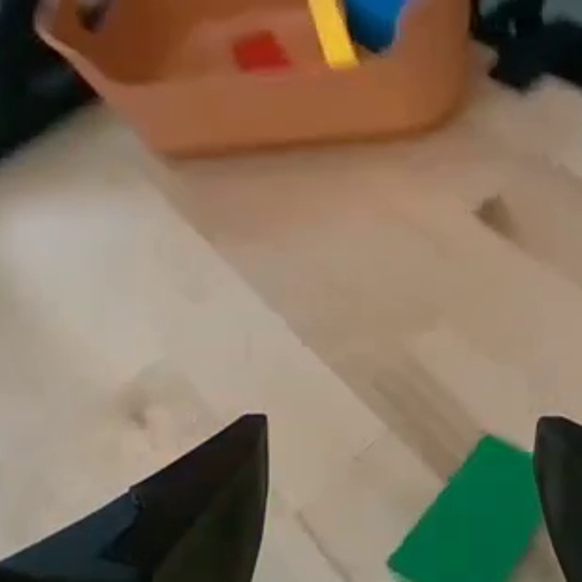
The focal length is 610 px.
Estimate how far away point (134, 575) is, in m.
0.056
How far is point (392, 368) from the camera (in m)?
0.243
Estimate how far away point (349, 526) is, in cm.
21.4
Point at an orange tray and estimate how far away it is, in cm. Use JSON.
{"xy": [206, 110], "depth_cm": 29.7}
